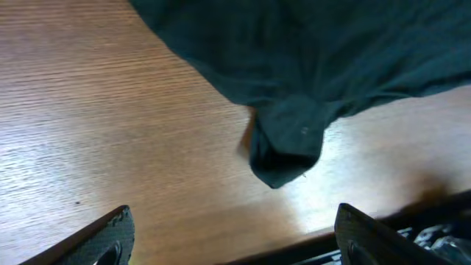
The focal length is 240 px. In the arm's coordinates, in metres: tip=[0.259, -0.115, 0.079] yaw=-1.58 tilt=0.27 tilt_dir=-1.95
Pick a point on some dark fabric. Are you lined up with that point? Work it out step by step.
Dark fabric: at (311, 59)
Where the gripper would land: (203, 114)
Error right in the image: about 0.080 m
Error up in the image: about 0.034 m
Image right, in the arm's axes = (cos(yaw), sin(yaw)) = (cos(-1.58), sin(-1.58)) = (-0.009, -1.000)
Image up, in the arm's axes = (-sin(yaw), cos(yaw)) = (1.000, -0.009)
Move = error right * image right + error up * image up = 0.080 * (-0.009, -1.000) + 0.034 * (1.000, -0.009) = (0.033, -0.080) m
New position = tip + move = (0.259, -0.115) + (0.033, -0.080) = (0.292, -0.195) m
Length of the move = sqrt(0.033^2 + (-0.080)^2) = 0.087 m
Lined up (within 0.02 m)? 0.087 >= 0.02, so no
